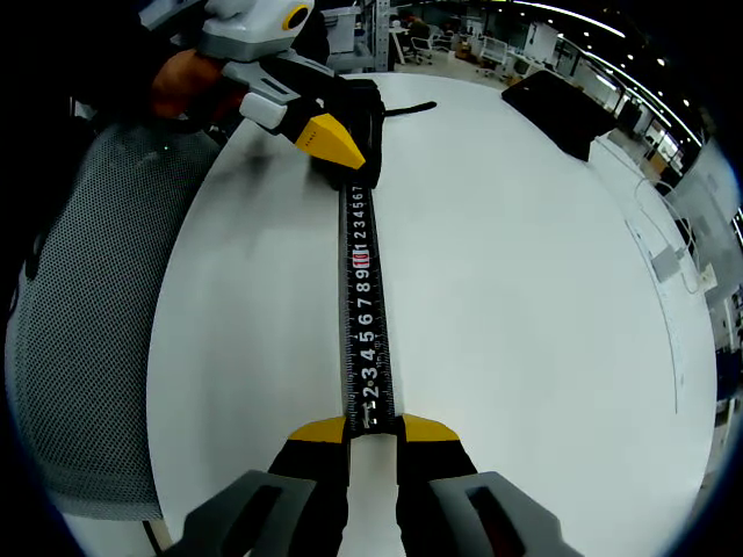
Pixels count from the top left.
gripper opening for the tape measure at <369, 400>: 22 mm.
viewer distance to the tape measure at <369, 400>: 109 mm.
